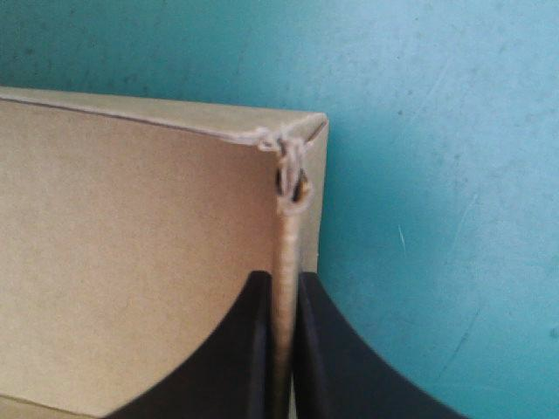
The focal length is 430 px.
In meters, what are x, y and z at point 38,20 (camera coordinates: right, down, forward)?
(-0.126, -0.089, 0.229)

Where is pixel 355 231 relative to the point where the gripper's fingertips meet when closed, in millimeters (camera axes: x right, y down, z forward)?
(36, -12, 83)

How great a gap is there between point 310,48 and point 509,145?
9.7 centimetres

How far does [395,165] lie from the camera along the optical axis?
7.78 inches

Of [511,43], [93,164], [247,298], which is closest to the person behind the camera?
[247,298]

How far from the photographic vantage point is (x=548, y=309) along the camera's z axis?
18.9 centimetres

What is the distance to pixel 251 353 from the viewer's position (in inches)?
3.10

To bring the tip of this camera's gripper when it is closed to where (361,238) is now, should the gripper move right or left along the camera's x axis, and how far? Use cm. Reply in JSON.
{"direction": "right", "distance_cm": 3.8}

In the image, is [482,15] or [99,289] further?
[99,289]

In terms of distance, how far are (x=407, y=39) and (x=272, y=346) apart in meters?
0.15

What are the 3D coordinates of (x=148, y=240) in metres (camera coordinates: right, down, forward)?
(-0.066, 0.026, 0.218)

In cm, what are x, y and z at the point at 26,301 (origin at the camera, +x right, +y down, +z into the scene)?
(-13.8, 6.2, 23.9)

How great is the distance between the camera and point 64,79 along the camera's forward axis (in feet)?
0.76

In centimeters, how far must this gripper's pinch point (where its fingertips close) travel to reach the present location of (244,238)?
8.5

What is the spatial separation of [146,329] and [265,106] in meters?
0.13

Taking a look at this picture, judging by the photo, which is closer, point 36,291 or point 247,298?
point 247,298

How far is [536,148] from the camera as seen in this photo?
0.18 metres

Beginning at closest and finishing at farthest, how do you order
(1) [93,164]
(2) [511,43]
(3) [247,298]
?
(3) [247,298]
(2) [511,43]
(1) [93,164]

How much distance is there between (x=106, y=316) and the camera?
9.06 inches

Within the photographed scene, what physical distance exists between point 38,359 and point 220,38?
202 millimetres

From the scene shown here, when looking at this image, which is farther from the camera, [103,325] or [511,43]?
[103,325]

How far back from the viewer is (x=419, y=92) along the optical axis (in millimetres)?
192

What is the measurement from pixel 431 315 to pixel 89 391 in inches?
7.40

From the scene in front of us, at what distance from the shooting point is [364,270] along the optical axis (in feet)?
0.68

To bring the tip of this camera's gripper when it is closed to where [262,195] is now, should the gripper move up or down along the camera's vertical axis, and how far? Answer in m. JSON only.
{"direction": "up", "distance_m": 0.029}

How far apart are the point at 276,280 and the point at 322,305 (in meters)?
0.01

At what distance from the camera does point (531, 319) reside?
0.19 metres
